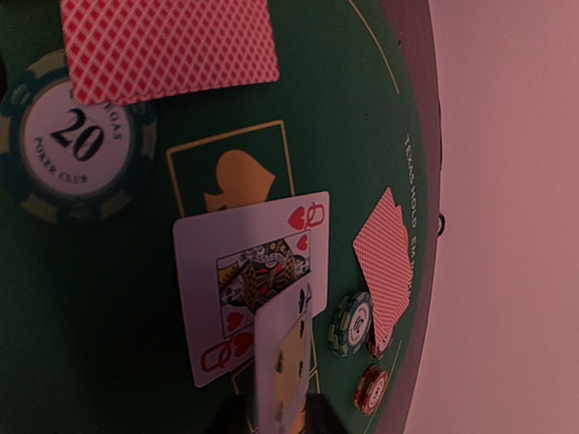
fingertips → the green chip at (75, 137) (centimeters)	9.2
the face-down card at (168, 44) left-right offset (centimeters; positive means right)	-2.8
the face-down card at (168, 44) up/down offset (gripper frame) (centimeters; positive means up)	10.2
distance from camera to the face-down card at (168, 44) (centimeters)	7.3
